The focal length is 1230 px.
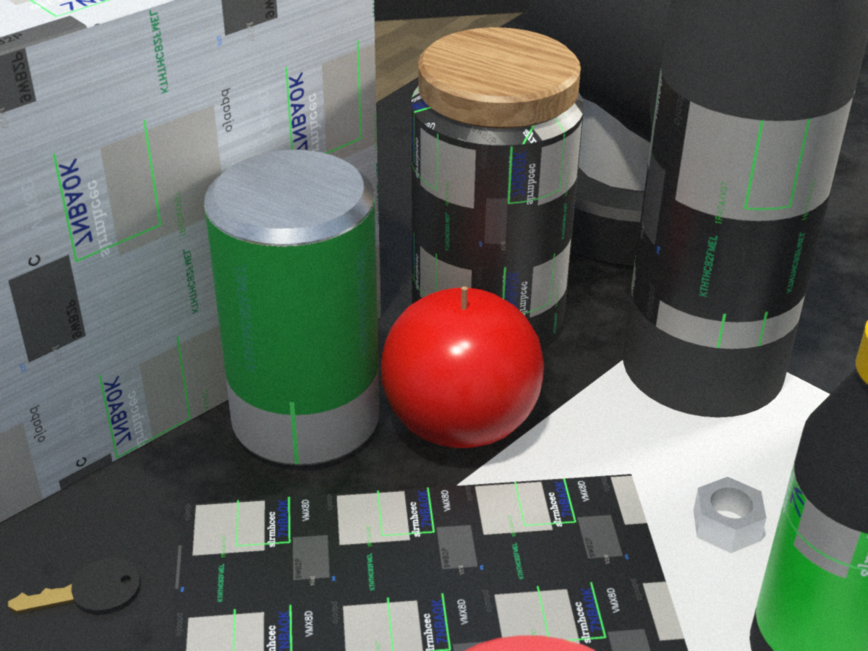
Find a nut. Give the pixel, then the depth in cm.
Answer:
[734, 503], 50.6 cm

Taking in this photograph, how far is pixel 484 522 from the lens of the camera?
0.485 m

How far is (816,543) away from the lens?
39.7 centimetres

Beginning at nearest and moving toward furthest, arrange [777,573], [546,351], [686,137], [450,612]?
1. [777,573]
2. [450,612]
3. [686,137]
4. [546,351]

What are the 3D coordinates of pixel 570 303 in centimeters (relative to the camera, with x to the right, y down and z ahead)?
(6.9, -1.1, 62.4)

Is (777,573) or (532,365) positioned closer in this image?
(777,573)

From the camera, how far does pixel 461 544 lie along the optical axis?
1.563 feet

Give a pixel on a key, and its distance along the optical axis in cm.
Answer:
(89, 589), 47.3 cm

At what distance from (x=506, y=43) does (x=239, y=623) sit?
0.893ft

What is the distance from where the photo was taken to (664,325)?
0.538 metres

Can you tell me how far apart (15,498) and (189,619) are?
0.346ft

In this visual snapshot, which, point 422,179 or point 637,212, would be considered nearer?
point 422,179

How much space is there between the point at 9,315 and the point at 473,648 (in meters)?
0.244

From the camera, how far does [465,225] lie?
54.0 cm

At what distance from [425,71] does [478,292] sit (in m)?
0.096

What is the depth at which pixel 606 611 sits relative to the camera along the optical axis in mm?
451

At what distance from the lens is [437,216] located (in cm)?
54.7

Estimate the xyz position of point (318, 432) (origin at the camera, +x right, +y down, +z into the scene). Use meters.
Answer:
(-0.048, 0.045, 0.515)

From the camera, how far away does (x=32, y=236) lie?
449 mm
